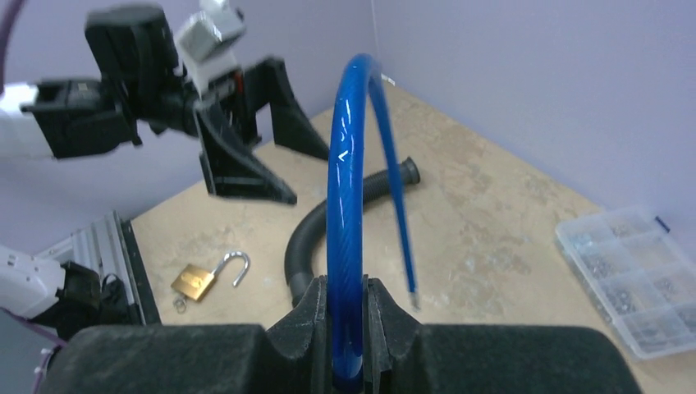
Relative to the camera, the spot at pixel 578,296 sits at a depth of 0.508 meters.
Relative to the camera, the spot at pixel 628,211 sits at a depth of 0.537 meters.
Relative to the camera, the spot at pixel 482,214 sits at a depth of 0.627 meters.
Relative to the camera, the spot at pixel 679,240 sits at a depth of 0.508 meters.
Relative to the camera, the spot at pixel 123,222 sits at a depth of 0.783 meters.
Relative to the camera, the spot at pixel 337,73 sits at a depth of 0.901 meters.
